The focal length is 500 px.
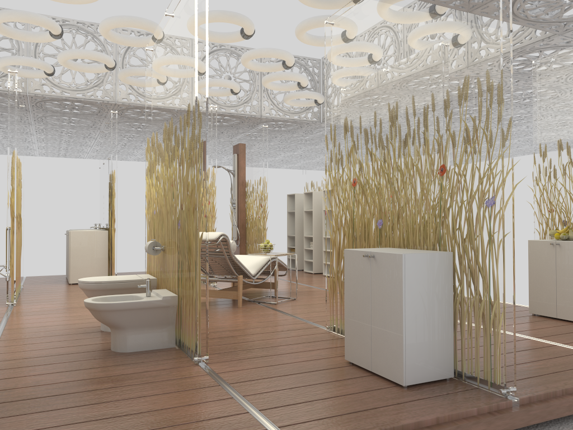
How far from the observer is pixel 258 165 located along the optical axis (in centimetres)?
878

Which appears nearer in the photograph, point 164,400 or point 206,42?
point 164,400

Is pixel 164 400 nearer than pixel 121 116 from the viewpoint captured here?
Yes

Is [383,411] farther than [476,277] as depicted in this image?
No

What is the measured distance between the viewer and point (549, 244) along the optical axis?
183 inches

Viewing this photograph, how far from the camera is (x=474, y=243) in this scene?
2.70m

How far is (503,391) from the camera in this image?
2.52 m

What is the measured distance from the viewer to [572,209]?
4.83 meters

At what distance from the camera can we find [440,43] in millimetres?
2947

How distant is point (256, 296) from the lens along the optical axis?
20.1 ft

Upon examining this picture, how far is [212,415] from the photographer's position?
2318mm

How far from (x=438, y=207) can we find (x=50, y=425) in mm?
2311

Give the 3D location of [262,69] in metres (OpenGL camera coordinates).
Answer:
(-0.33, 2.00, -6.81)

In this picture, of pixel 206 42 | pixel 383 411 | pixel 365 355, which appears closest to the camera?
pixel 383 411

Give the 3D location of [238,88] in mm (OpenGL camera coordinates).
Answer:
(-760, 1990, -7792)

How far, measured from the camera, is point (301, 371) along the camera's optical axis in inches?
118

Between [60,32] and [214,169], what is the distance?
8.58 feet

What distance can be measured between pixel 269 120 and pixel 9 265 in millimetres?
5099

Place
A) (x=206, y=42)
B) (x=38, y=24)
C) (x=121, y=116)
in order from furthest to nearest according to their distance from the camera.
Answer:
(x=121, y=116)
(x=38, y=24)
(x=206, y=42)

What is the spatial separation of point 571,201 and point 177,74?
3.87m

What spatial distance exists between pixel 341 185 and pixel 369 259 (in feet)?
3.60

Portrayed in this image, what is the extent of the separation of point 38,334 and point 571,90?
533cm

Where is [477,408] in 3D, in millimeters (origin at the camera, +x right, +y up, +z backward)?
(920, -933, -2395)
